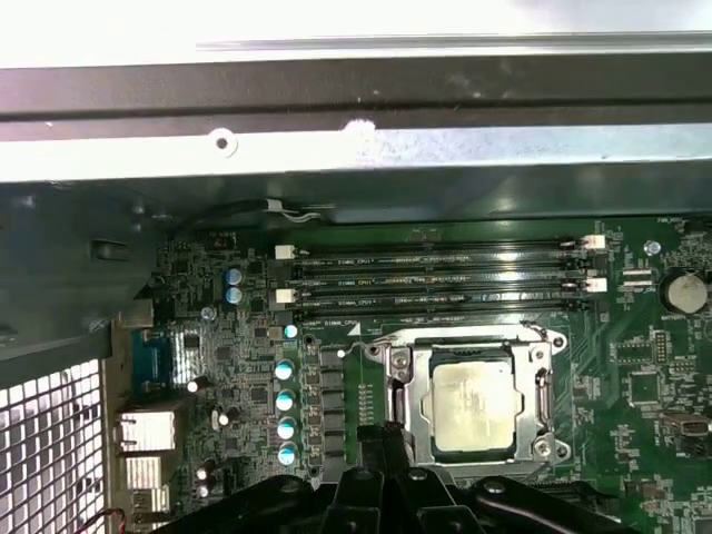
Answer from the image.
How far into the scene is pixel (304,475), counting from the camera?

8.6 inches or so.

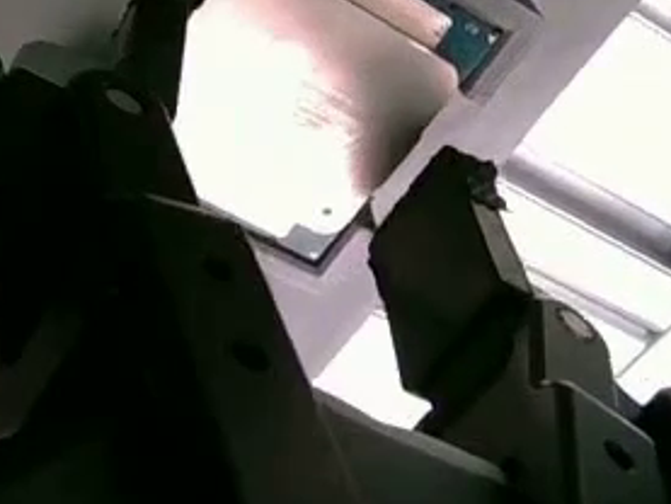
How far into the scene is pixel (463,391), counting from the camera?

4.9 inches or so.

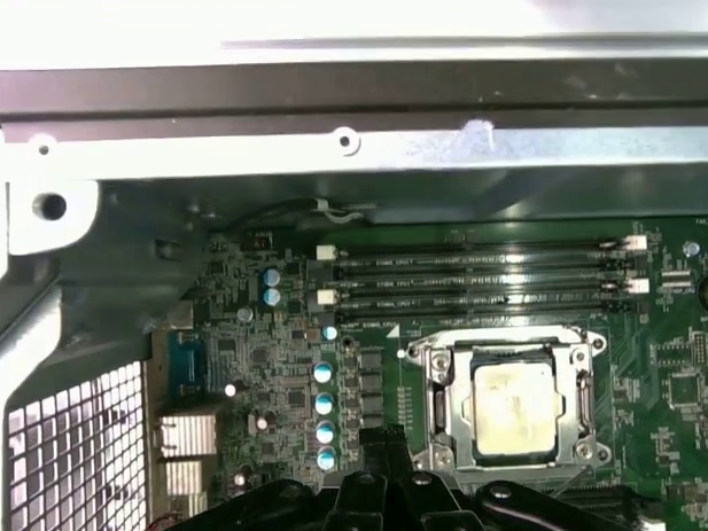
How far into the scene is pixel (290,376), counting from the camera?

8.7 inches or so.

